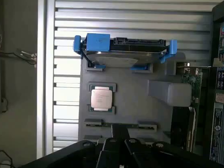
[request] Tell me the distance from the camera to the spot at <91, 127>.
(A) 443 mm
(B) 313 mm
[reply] B
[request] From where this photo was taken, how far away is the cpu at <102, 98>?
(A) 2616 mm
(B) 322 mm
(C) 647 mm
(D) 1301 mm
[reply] B
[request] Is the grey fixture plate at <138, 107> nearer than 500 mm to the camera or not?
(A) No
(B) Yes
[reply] B
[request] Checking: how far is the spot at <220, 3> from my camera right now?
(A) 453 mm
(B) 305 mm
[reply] B
